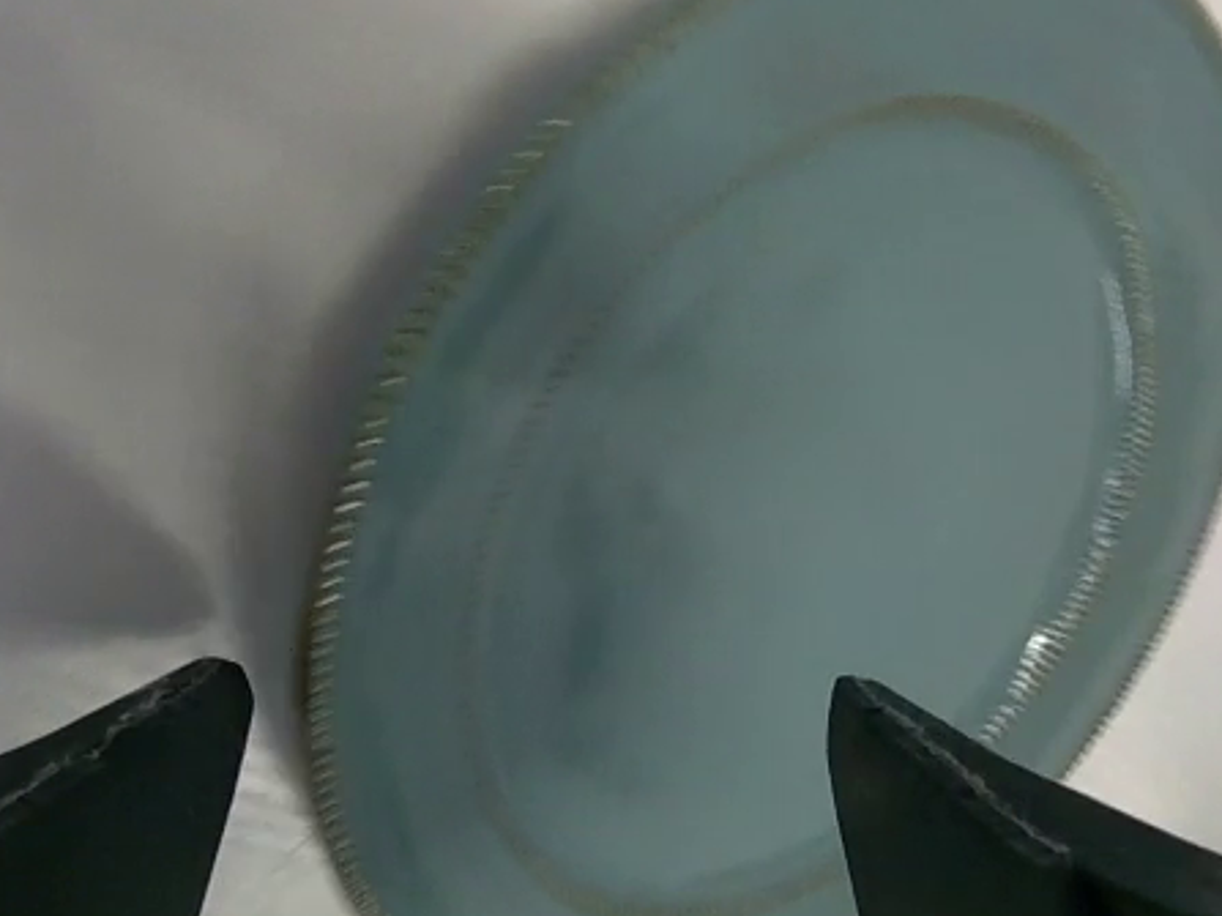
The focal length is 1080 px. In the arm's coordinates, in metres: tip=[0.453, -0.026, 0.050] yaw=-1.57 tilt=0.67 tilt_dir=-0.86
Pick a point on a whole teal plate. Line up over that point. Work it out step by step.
Whole teal plate: at (826, 359)
Going straight down, the gripper lands at: (442, 606)
Error right in the image ≈ 0.078 m
Error up in the image ≈ 0.030 m
Image right, in the arm's axes = (cos(yaw), sin(yaw)) = (cos(-1.57), sin(-1.57)) = (0.001, -1.000)
Image up, in the arm's axes = (-sin(yaw), cos(yaw)) = (1.000, 0.001)
Move = error right × image right + error up × image up = 0.078 × (0.001, -1.000) + 0.030 × (1.000, 0.001) = (0.030, -0.078) m
Target = tip + move = (0.453, -0.026) + (0.030, -0.078) = (0.483, -0.104) m
Distance to move = √(0.030² + (-0.078)²) = 0.084 m
Already lined up (within 0.02 m)? 0.084 ≥ 0.02, so no
